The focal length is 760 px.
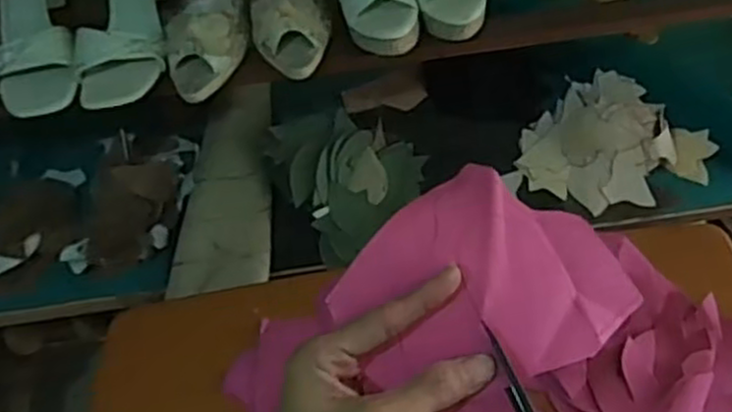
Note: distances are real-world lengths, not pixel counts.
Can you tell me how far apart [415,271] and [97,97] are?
60.4 cm

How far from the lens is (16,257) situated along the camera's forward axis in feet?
3.450

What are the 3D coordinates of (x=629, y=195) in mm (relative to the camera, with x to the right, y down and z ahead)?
(364, -15, 1004)

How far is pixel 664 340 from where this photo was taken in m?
0.777

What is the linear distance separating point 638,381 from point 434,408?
0.469m

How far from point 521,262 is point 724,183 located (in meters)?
0.717

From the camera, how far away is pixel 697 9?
989mm

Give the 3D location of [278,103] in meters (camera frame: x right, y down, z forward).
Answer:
(-0.124, -0.154, 1.178)

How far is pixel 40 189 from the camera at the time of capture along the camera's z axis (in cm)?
117.1

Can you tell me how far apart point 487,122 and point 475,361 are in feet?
2.751

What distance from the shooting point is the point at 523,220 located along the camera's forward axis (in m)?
0.439

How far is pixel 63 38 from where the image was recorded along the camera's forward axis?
90.9 centimetres

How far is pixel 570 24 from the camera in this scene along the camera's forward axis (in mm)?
994

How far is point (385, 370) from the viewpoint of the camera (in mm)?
401

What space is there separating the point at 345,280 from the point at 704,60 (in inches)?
36.30

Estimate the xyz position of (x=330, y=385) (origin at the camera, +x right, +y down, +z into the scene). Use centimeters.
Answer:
(-1.5, 8.6, 37.4)

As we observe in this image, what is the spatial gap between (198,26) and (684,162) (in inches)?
25.70

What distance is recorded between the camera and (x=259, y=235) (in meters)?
1.020
